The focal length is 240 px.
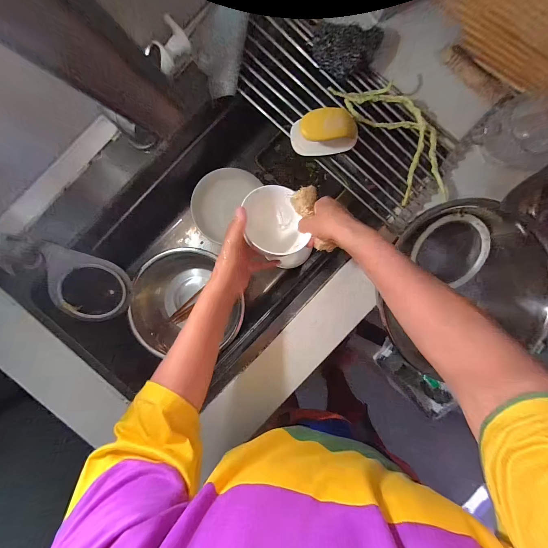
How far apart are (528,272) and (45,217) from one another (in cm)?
81.1

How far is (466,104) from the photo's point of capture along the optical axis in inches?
19.03

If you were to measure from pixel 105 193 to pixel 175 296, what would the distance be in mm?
291

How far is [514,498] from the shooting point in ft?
0.575

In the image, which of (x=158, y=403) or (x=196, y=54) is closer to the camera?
(x=158, y=403)

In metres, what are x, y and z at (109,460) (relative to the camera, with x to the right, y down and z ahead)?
(-0.176, 0.200, 0.258)

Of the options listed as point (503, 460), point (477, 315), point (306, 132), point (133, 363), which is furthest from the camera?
point (133, 363)

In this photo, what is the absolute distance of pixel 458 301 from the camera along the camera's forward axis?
0.803 feet

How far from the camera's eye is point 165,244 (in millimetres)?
620

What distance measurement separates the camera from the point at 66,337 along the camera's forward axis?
1.468 feet

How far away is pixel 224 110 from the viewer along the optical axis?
476 millimetres

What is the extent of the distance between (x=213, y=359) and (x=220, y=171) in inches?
16.39

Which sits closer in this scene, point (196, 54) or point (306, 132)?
point (306, 132)

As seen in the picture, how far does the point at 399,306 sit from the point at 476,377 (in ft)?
0.301

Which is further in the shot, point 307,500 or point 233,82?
point 233,82

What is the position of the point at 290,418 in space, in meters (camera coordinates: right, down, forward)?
(0.035, 0.305, 0.506)

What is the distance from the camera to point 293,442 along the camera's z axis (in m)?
0.312

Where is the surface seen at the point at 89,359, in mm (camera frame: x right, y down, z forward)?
(-347, 161, 453)

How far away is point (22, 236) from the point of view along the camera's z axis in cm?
40.1

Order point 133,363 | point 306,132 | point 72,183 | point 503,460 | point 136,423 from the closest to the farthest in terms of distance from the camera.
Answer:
point 503,460
point 136,423
point 306,132
point 72,183
point 133,363

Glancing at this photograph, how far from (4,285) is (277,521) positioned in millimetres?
562

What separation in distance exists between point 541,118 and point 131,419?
79.1cm

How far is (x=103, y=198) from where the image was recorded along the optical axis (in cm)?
43.8
